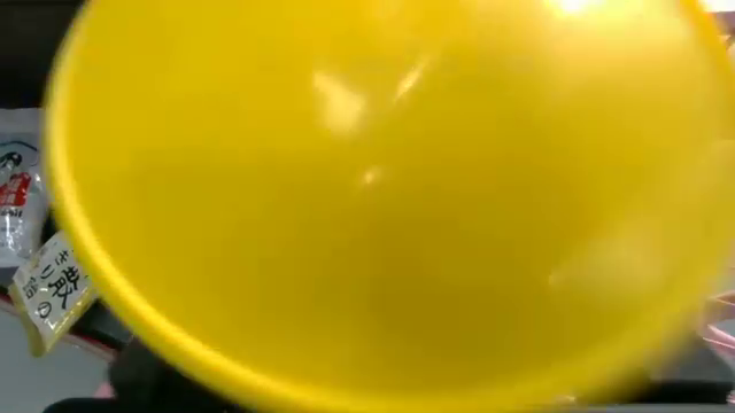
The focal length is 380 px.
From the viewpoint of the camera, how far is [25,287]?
0.420 meters

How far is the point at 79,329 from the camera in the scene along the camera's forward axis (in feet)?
1.319

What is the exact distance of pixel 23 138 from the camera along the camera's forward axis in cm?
51.5

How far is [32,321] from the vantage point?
397mm

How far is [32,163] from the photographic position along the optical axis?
0.486 m

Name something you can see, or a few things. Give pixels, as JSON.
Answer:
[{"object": "yellow lid", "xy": [379, 196]}]

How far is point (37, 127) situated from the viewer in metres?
0.515
